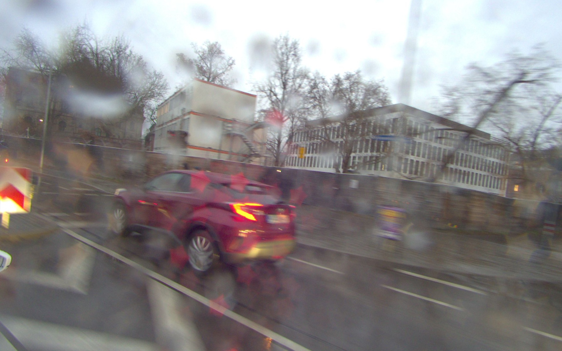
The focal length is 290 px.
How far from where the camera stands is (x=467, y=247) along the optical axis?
10.3m

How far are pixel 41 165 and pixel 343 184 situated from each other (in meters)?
13.6

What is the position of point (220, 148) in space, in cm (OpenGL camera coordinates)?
(-565, 310, -2633)

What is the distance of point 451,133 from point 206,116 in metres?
18.9

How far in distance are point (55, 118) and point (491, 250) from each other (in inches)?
526

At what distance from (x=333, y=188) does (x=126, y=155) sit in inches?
531

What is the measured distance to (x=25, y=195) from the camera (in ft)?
16.7

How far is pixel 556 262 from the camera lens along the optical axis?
9.88 m

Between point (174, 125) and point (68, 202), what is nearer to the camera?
point (68, 202)

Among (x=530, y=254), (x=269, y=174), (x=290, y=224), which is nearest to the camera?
(x=290, y=224)

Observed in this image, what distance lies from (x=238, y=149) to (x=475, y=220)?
19.3m

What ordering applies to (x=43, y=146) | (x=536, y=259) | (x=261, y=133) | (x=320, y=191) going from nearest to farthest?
(x=43, y=146), (x=536, y=259), (x=320, y=191), (x=261, y=133)

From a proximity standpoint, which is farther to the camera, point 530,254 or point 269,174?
point 269,174

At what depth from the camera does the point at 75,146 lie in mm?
5455

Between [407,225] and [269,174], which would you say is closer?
[407,225]

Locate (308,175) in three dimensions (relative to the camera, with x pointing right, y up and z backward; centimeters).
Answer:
(162, 46, -1806)

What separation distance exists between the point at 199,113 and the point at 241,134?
4168 millimetres

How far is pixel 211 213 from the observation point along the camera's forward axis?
13.7 ft

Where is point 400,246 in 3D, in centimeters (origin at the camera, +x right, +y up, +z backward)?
(316, -163, -773)

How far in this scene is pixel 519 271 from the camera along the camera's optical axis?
25.6 feet

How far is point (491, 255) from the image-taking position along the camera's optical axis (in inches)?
373

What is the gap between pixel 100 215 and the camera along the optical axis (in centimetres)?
569

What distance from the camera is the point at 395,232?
7802mm
